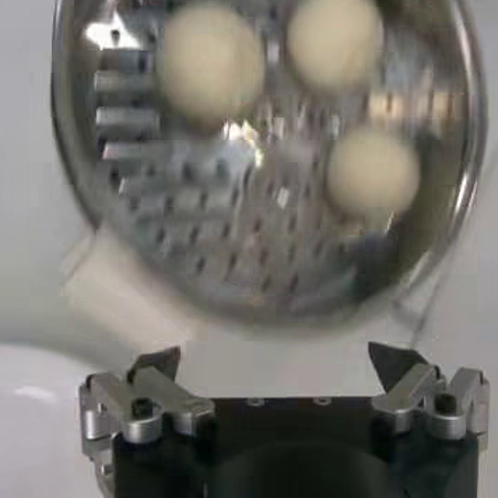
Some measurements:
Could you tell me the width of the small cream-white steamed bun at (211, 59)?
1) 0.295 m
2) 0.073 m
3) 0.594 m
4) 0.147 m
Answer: 2
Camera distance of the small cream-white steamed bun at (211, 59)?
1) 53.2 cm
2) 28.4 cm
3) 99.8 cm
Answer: 2
